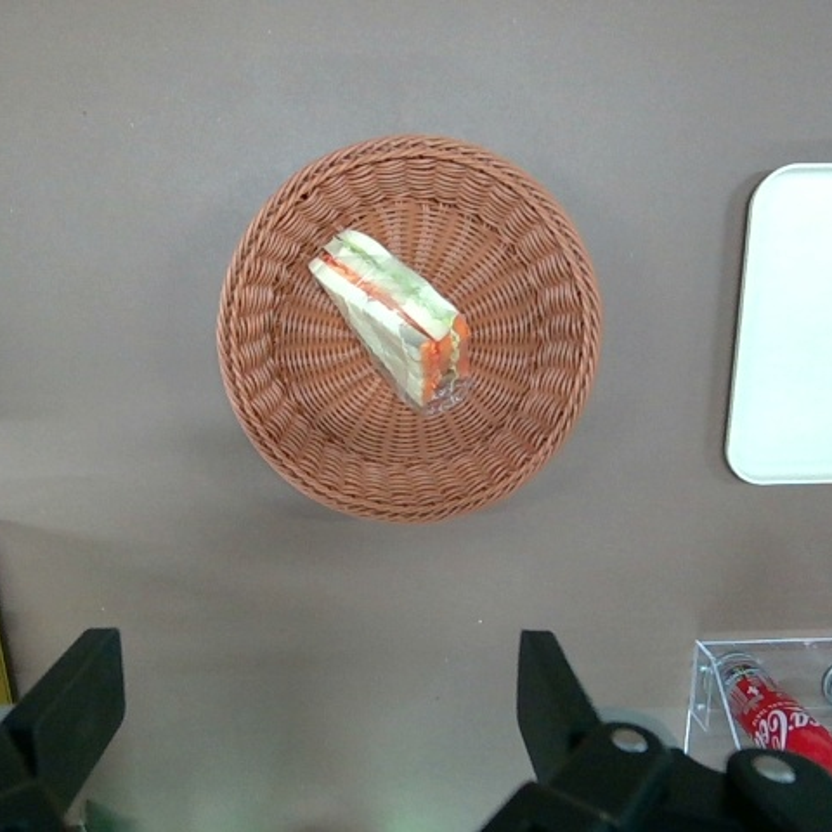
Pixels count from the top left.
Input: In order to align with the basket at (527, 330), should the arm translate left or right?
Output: Right.
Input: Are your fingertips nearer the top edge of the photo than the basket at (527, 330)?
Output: No.
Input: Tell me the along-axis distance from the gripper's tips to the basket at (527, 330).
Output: 0.406 m.
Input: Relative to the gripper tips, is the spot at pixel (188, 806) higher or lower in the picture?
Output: Lower.
